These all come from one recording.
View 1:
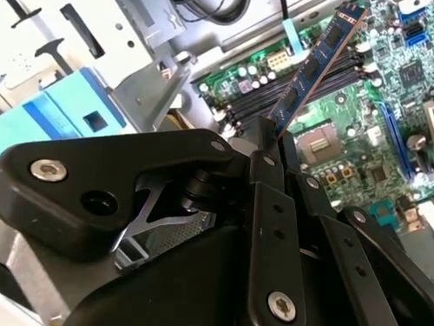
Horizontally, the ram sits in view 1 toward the right.
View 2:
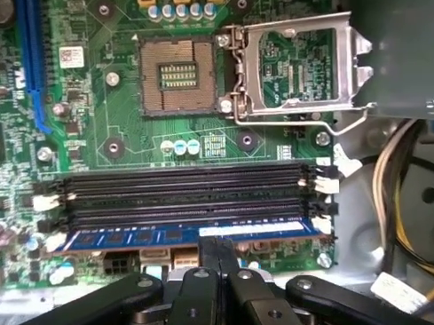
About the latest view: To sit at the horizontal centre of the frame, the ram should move right.
